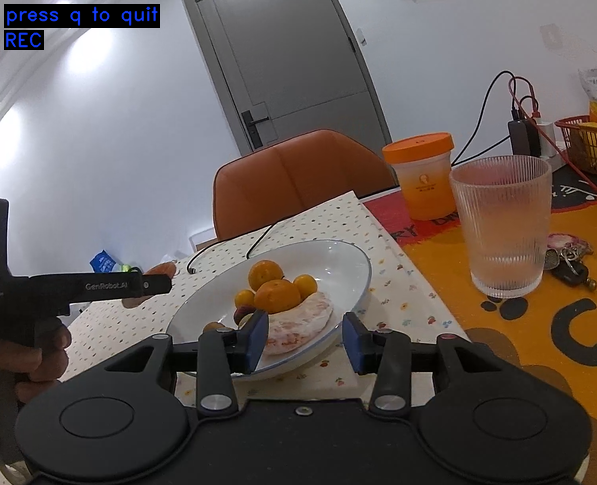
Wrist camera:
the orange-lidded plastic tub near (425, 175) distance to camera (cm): 35
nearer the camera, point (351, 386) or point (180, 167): point (351, 386)
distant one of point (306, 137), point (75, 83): point (75, 83)
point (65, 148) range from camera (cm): 158
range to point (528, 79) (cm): 47
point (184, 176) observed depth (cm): 172
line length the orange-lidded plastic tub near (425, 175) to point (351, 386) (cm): 28
